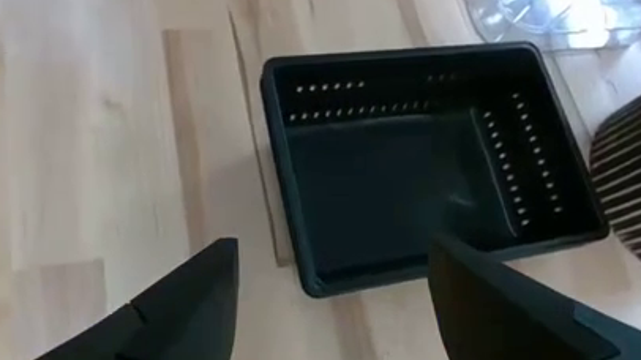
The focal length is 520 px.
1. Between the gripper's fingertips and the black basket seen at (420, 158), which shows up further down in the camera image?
The gripper's fingertips are further down in the camera image.
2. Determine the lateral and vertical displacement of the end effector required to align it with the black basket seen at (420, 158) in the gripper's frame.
It's 6.0 cm right and 3.8 cm down.
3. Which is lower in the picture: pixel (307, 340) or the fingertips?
Pixel (307, 340) is lower in the picture.
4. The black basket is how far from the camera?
Roughly 29.9 cm.
